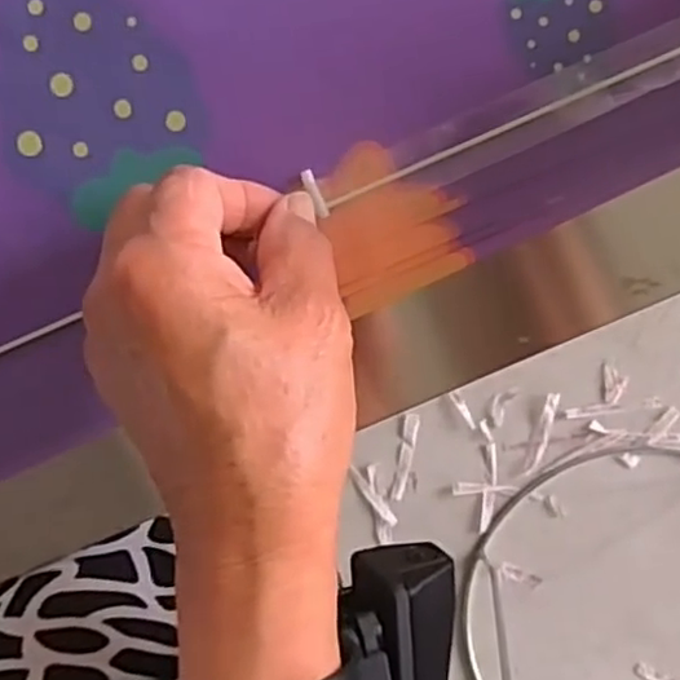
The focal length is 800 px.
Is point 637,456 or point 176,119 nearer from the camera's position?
point 176,119

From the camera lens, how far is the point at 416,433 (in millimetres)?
768

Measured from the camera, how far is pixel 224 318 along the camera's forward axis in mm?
208

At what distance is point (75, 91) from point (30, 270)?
0.066 metres

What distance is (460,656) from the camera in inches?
31.08

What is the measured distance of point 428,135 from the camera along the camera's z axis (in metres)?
0.262

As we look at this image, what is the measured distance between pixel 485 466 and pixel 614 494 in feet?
0.410

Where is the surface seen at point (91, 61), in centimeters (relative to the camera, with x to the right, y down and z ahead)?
(-8.6, -9.7, 27.6)

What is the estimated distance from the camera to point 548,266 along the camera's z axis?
54.3 cm

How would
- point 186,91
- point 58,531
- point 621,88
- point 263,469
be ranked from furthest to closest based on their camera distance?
1. point 58,531
2. point 186,91
3. point 621,88
4. point 263,469

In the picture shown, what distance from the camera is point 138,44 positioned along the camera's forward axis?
0.271 metres

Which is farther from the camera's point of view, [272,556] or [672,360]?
[672,360]

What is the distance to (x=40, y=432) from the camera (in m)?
0.309

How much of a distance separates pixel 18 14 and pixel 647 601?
737 mm

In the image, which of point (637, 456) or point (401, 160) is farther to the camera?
point (637, 456)

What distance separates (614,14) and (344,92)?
93 millimetres

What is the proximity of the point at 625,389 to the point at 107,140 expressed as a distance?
22.49 inches

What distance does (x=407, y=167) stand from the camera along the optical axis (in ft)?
0.868

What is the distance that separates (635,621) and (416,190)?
0.658 metres

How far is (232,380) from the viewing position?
0.676ft

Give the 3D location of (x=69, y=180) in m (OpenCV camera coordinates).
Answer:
(-0.095, -0.057, 0.285)

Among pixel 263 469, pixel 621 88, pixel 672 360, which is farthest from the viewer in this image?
pixel 672 360

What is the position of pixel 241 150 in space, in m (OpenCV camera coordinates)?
(-0.034, -0.066, 0.274)
